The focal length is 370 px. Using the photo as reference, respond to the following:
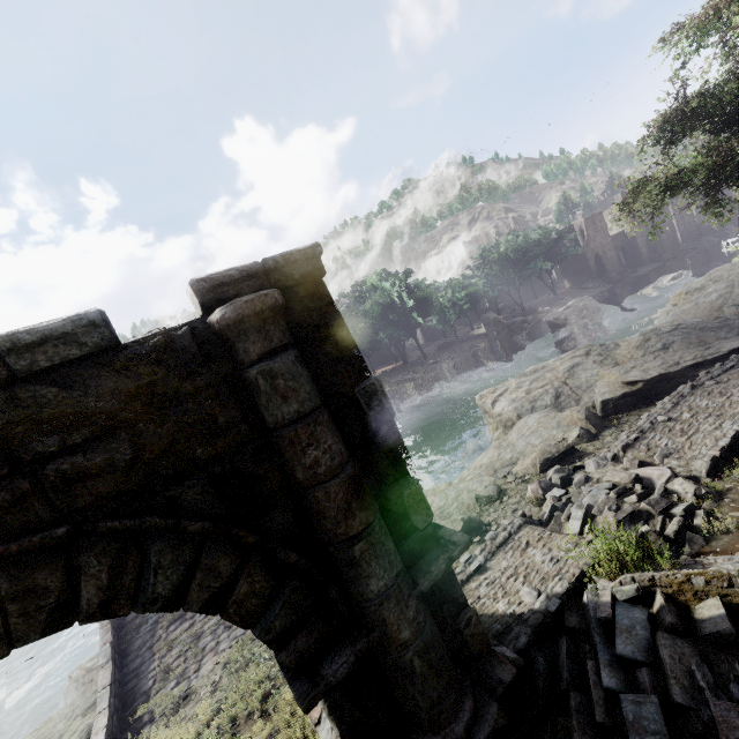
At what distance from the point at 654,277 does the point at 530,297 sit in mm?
21611

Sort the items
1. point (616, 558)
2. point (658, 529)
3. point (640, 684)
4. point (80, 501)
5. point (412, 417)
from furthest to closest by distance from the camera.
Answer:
point (412, 417) > point (658, 529) > point (616, 558) > point (640, 684) > point (80, 501)

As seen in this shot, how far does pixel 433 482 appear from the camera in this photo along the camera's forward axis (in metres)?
19.3

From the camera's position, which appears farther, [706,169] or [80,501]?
[706,169]

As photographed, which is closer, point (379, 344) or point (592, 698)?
point (592, 698)

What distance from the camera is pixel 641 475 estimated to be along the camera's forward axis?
26.0ft

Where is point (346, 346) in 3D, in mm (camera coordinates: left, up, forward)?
(248, 248, 4062)

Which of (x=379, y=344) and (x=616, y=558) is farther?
(x=379, y=344)

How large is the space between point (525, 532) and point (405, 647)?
4640 mm

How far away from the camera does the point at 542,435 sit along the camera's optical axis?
1297cm

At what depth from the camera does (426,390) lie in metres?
36.0

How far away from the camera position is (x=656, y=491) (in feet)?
23.7

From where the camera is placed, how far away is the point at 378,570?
11.8ft

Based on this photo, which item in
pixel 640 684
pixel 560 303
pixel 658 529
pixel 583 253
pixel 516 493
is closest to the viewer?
pixel 640 684

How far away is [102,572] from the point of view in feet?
9.18

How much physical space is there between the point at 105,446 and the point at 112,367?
0.63 meters

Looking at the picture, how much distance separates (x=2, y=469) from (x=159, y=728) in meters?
8.76

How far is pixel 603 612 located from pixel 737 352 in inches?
487

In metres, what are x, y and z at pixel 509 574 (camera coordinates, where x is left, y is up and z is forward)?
(-2.50, -3.65, 6.57)

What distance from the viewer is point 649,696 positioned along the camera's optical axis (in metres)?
3.85

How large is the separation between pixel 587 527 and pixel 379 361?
180 ft

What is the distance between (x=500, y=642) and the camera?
5.37 m

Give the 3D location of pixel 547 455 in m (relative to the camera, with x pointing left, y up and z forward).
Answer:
(-5.12, -2.47, 10.61)
